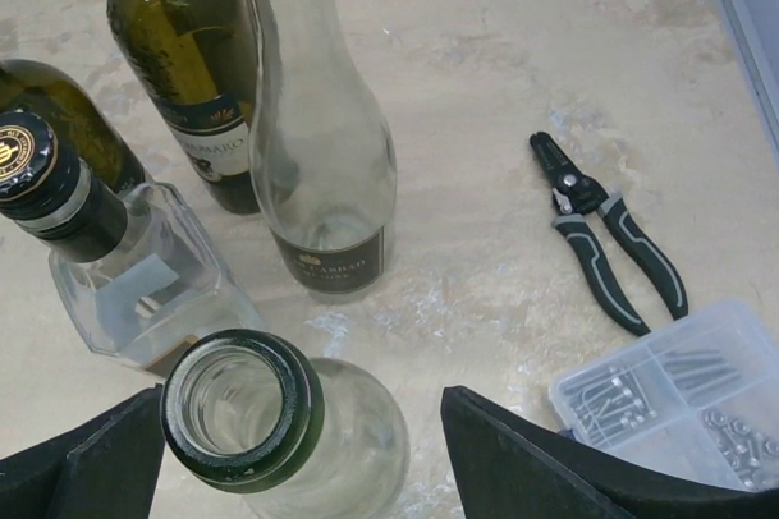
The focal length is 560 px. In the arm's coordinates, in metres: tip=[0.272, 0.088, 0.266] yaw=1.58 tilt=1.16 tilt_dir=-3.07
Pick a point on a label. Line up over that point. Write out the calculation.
Label: pixel (342, 271)
Spot straight below the gripper: (304, 396)
Gap right in the image ≈ -0.002 m
Gap up in the image ≈ 0.109 m
Image right, in the arm's axes = (cos(yaw), sin(yaw)) = (cos(1.58), sin(1.58)) = (-0.009, 1.000)
Image up, in the arm's axes = (-sin(yaw), cos(yaw)) = (-1.000, -0.009)
Move = gap right × image right + gap up × image up = -0.002 × (-0.009, 1.000) + 0.109 × (-1.000, -0.009) = (-0.109, -0.003) m
Target = tip + move = (0.272, 0.088) + (-0.109, -0.003) = (0.163, 0.085) m
Length of the move = √((-0.109)² + (-0.003)²) = 0.109 m
Lined up before moving (within 0.02 m)? 0.109 ≥ 0.02, so no
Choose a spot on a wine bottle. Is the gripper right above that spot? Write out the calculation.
Wine bottle: pixel (324, 164)
Spot straight below the gripper: (304, 396)
Gap right in the image ≈ -0.002 m
Gap up in the image ≈ 0.126 m
Image right, in the arm's axes = (cos(yaw), sin(yaw)) = (cos(1.58), sin(1.58)) = (-0.009, 1.000)
Image up, in the arm's axes = (-sin(yaw), cos(yaw)) = (-1.000, -0.009)
Move = gap right × image right + gap up × image up = -0.002 × (-0.009, 1.000) + 0.126 × (-1.000, -0.009) = (-0.126, -0.003) m
Target = tip + move = (0.272, 0.088) + (-0.126, -0.003) = (0.146, 0.085) m
Length of the move = √((-0.126)² + (-0.003)²) = 0.126 m
Lined up (within 0.02 m)? 0.126 ≥ 0.02, so no
